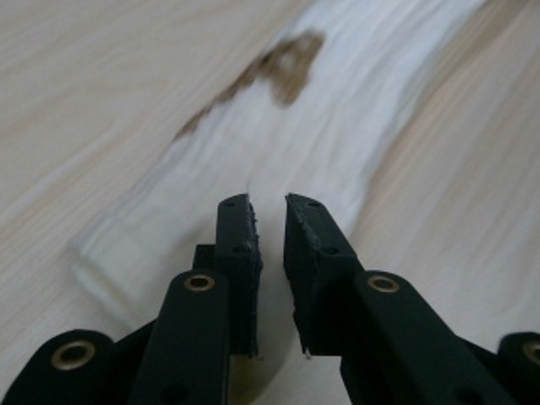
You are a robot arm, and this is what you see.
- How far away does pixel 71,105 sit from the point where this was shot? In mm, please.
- Estimated at 153 mm.
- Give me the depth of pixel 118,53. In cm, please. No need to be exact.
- 17 cm, roughly.
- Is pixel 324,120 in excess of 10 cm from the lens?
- Yes.
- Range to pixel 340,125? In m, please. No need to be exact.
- I'd say 0.17 m.
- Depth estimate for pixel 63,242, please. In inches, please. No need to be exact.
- About 5 in from the camera.
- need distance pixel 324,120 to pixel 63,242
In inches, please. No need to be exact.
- That's roughly 5 in.
